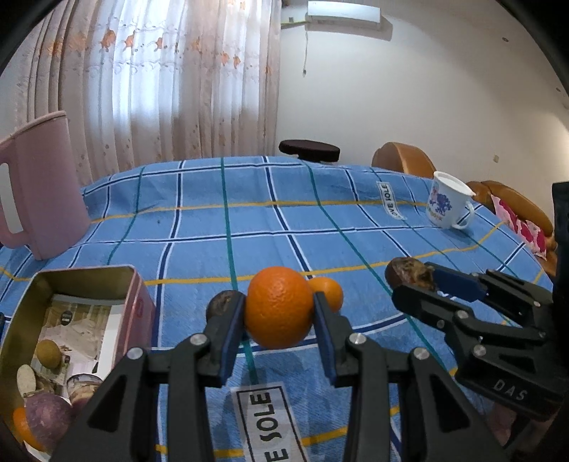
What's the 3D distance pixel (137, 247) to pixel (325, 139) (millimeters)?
It comes to 2452 millimeters.
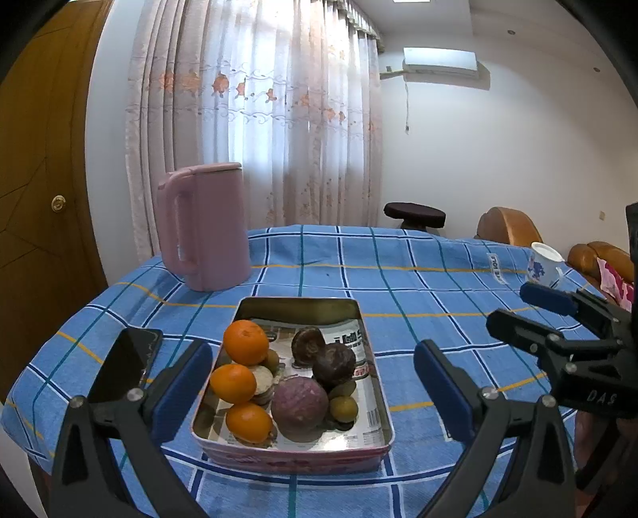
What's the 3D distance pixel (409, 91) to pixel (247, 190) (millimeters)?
It comes to 2204 millimeters.
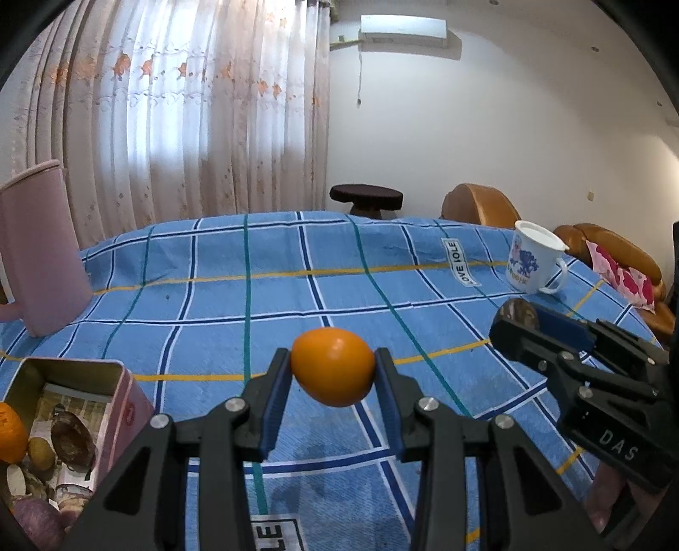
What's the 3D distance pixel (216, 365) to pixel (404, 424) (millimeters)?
It comes to 175 millimeters.
